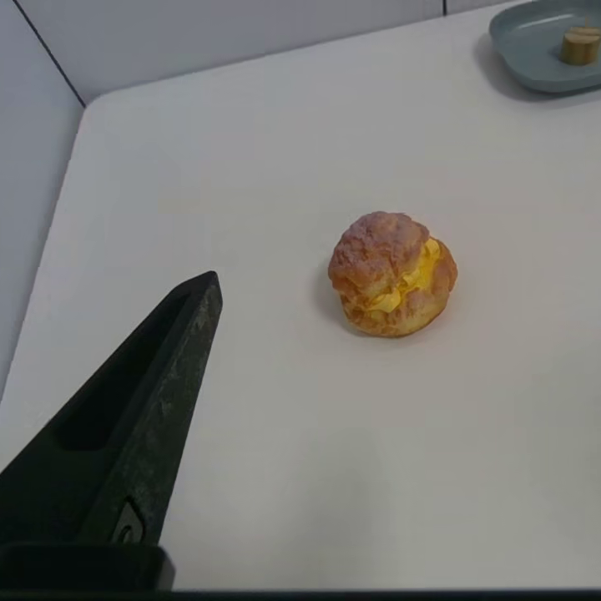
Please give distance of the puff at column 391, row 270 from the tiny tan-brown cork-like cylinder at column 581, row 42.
306 mm
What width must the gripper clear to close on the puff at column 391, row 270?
74 mm
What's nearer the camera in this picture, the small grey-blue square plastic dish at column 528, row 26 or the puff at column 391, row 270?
the puff
